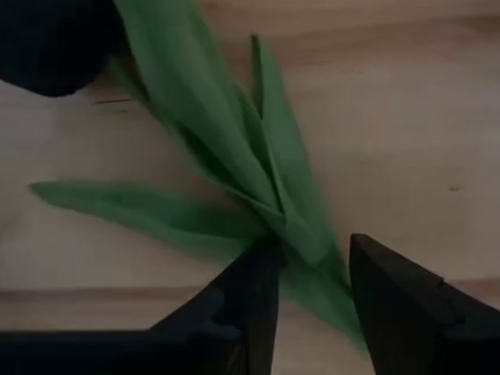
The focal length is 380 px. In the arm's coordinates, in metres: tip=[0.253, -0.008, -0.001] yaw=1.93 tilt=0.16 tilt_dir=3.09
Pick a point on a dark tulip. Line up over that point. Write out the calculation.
Dark tulip: pixel (30, 22)
Going straight down, the gripper lands at: (316, 247)
Offset right in the image: about -0.069 m
Offset up in the image: about 0.059 m
Image right, in the arm's axes = (cos(yaw), sin(yaw)) = (cos(1.93), sin(1.93)) = (-0.352, 0.936)
Image up, in the arm's axes = (-sin(yaw), cos(yaw)) = (-0.936, -0.352)
Move = offset right * image right + offset up * image up = -0.069 * (-0.352, 0.936) + 0.059 * (-0.936, -0.352) = (-0.031, -0.085) m
Target = tip + move = (0.253, -0.008) + (-0.031, -0.085) = (0.222, -0.093) m
Distance to move = sqrt((-0.031)^2 + (-0.085)^2) = 0.090 m
Lined up already (within 0.02 m)? 0.090 >= 0.02, so no
